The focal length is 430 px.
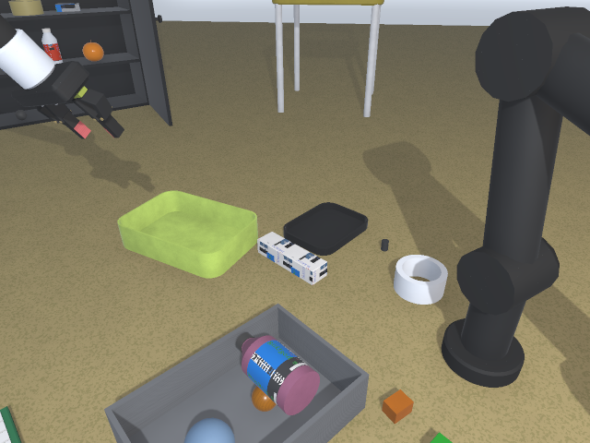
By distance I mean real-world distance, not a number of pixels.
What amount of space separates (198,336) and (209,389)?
120mm

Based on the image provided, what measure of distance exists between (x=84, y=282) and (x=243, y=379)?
0.44m

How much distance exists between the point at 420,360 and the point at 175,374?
398mm

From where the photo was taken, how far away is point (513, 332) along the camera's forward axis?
65.1 centimetres

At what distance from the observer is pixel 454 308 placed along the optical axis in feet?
2.70

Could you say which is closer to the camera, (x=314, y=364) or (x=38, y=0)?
(x=314, y=364)

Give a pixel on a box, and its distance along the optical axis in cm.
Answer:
[292,257], 90.6 cm

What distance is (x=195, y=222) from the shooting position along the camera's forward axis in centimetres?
109.7

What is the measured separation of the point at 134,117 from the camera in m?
1.85

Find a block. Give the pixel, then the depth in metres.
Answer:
(397, 406), 0.618 metres

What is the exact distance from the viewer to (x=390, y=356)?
0.73 meters

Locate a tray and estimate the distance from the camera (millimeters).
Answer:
[325, 228], 1069 millimeters

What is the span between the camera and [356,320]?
2.620ft

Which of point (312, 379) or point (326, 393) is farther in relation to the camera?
point (326, 393)

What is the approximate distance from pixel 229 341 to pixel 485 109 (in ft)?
5.64

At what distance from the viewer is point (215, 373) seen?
2.224ft

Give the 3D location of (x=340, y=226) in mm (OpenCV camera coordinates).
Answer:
(115, 13, 1076)

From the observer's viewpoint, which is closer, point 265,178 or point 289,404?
point 289,404

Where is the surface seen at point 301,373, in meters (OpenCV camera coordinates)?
(0.009, 0.201, 0.566)

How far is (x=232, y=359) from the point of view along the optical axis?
27.36 inches
